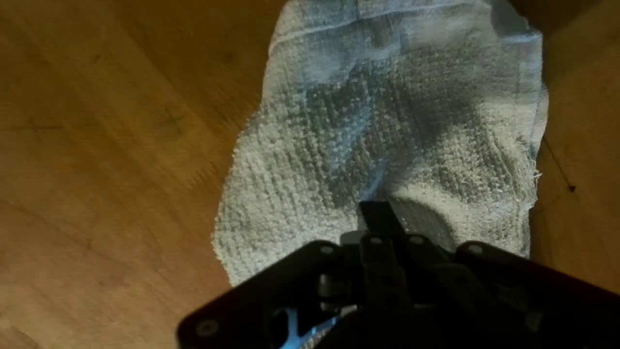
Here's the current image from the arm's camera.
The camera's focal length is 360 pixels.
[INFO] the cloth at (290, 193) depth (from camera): 16.0 cm.
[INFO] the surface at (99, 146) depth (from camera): 18.3 cm.
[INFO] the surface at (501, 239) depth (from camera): 20.8 cm.
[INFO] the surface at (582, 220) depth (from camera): 23.5 cm.
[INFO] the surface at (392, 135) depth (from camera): 17.8 cm.
